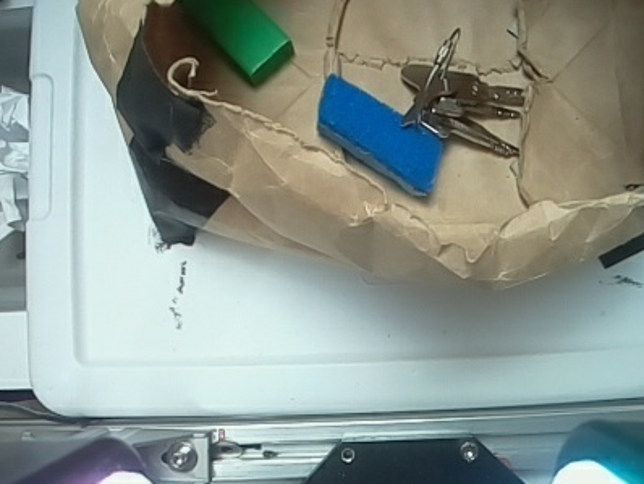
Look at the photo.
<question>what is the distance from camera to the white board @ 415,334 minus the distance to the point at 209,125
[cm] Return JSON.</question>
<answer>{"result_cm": 10.8}</answer>
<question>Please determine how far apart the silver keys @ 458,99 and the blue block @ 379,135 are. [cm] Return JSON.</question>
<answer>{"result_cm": 5.3}</answer>
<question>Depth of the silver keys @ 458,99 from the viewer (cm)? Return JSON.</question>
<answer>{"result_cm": 28.7}</answer>
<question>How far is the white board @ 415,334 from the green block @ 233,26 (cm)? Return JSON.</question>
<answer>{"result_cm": 18.8}</answer>
